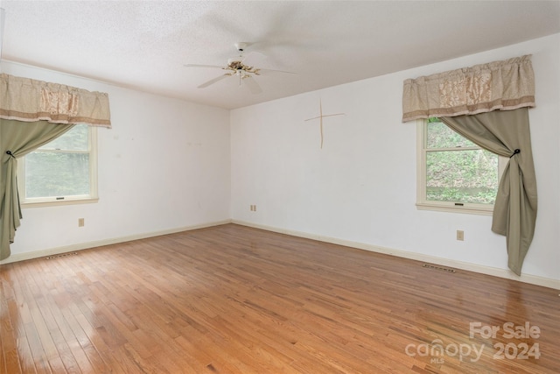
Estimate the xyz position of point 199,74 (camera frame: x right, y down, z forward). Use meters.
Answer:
(-1.18, -1.65, 3.92)

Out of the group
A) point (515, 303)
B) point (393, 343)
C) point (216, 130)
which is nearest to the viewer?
point (393, 343)

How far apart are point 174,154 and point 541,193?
5.59 metres

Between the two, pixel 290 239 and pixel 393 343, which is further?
pixel 290 239

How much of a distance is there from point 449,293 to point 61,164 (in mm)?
5415

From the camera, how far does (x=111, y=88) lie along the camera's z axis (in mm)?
4473

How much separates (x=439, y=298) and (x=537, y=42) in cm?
294

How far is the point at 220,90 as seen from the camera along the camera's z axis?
4.69 meters

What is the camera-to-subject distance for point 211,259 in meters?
3.75

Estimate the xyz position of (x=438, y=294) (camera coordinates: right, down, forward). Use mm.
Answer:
(1592, 1079, 2674)

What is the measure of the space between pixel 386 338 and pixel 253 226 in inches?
166

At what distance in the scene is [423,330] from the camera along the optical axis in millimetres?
2059

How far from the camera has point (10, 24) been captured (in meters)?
2.55

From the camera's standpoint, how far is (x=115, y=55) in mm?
3244

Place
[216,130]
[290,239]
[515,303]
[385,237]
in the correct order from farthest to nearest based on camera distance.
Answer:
[216,130] > [290,239] > [385,237] > [515,303]

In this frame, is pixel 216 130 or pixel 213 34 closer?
pixel 213 34

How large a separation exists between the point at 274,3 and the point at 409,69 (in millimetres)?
2414

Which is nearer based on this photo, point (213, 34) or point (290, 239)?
point (213, 34)

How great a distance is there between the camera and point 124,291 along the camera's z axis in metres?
2.74

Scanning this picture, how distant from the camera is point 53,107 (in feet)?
12.5

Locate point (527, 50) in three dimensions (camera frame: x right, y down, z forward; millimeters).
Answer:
(2740, -1513, 2957)

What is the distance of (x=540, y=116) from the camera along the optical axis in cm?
289

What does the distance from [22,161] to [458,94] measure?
230 inches
